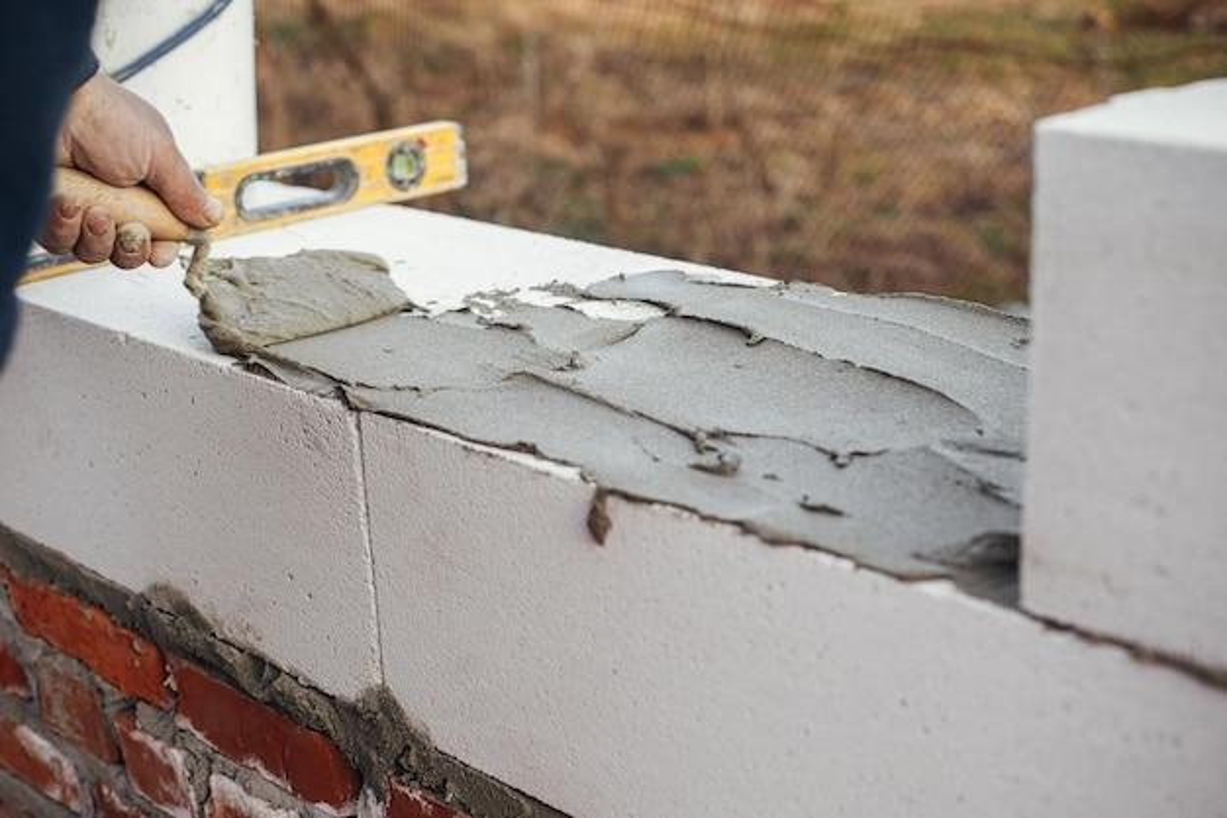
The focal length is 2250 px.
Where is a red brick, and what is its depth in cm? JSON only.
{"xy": [265, 738], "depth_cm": 173.0}
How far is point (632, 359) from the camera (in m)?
1.598
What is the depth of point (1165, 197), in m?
1.173
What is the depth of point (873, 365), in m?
1.552
